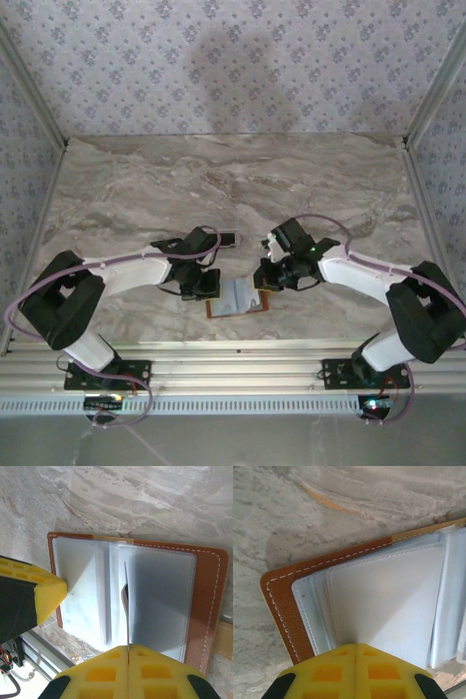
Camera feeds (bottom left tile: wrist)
Question: i need the depth for point (1, 567)
A. 15 centimeters B. 8 centimeters
Answer: A. 15 centimeters

Question: How far away from the viewer does point (135, 509) sit?
A. 18 centimeters B. 12 centimeters
Answer: B. 12 centimeters

Question: Which has more distance from the camera: point (85, 475) or point (203, 559)?
A. point (203, 559) B. point (85, 475)
Answer: B. point (85, 475)

Question: Identify the one closer to the camera: point (138, 689) or point (81, 502).
A. point (81, 502) B. point (138, 689)
Answer: B. point (138, 689)

Question: Depth to point (227, 511), please.
A. 5 centimeters B. 16 centimeters C. 9 centimeters
Answer: C. 9 centimeters

Question: Estimate the real-world distance between point (81, 502) and point (203, 559).
A. 10 centimeters B. 6 centimeters
Answer: A. 10 centimeters

